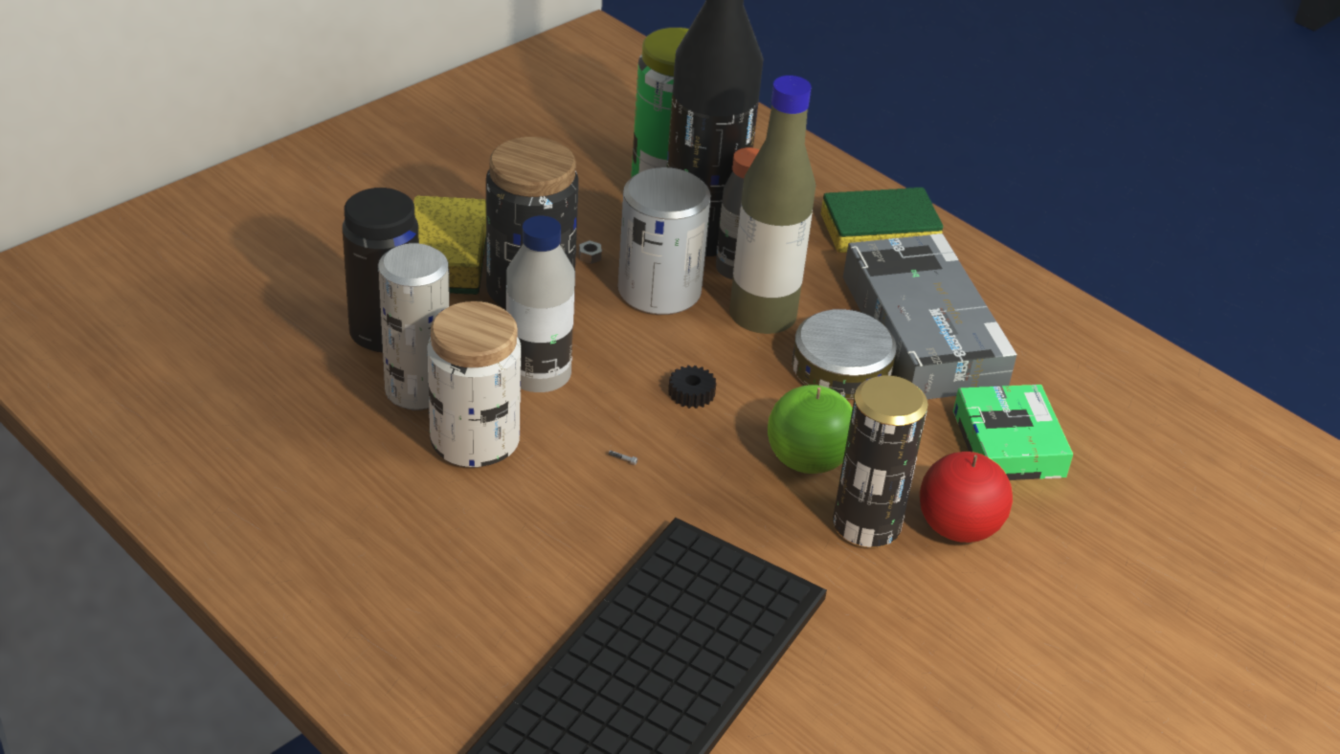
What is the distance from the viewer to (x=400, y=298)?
134.0 cm

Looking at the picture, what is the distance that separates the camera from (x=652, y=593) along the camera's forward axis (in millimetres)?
1262

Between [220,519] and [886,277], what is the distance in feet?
1.97

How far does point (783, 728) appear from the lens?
1.20m

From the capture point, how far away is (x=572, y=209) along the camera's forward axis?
1.47 metres

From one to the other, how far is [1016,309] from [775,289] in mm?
235

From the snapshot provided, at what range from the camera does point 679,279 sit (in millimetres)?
1507

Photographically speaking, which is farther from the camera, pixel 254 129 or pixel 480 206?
pixel 254 129

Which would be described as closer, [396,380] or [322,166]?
[396,380]

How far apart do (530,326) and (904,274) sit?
13.70 inches

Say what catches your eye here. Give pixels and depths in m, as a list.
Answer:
- box [929,314]: 1.494 m
- can [410,319]: 1.353 m

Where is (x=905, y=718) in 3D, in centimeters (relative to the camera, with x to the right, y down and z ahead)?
(16.3, 23.6, 121.2)

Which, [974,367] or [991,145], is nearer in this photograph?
[974,367]

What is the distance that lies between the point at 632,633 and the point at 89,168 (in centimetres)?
70.3

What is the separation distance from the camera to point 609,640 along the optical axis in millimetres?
1229

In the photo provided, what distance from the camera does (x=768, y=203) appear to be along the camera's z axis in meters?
1.44

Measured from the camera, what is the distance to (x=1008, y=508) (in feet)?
4.33

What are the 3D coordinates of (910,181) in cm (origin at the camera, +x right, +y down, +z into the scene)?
(45.7, -37.1, 332.8)
